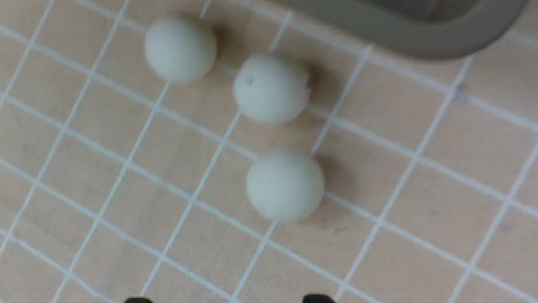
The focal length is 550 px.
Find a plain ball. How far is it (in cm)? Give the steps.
Location: (284, 179)
Opposite edges: (246, 185), (324, 185)
Size in pixels = 324 - 246 = 78 px
True size ≈ 3.9 cm
Distance = focal length * true size / size in pixels = 550 * 3.9 / 78 = 27.5 cm
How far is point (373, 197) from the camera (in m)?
0.294
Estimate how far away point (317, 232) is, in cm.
30.0
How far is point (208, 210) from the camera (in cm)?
31.7
